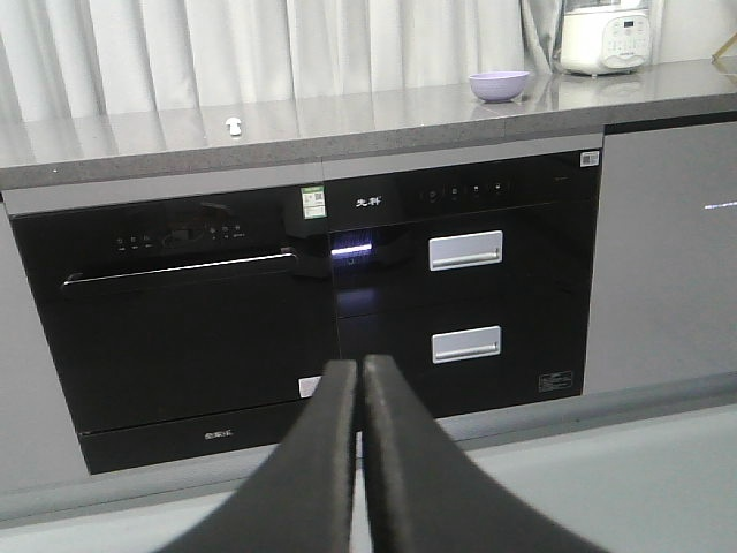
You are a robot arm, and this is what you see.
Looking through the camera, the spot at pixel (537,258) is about 4.1ft away.
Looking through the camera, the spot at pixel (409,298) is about 4.1ft away.
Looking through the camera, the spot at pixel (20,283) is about 3.6ft away.
